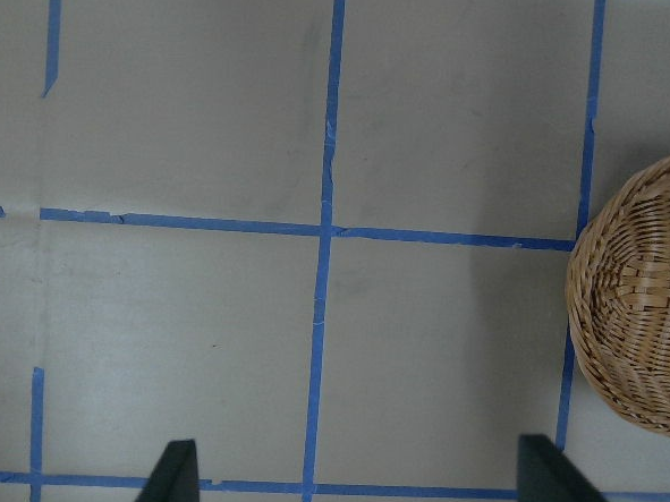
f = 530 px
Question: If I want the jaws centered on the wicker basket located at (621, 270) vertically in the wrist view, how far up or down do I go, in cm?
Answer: 1.3 up

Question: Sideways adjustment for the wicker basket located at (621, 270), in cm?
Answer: 26.5 right

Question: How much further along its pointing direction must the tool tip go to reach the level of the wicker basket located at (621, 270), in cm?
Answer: 32.1

